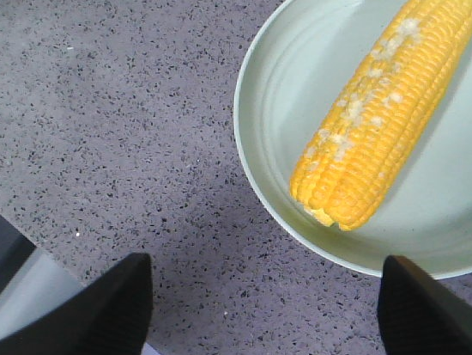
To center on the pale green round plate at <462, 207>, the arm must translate right.
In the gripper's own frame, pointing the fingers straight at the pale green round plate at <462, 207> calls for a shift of 10.8 centimetres to the right and 3.0 centimetres down.
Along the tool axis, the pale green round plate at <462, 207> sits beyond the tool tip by 11.5 centimetres.
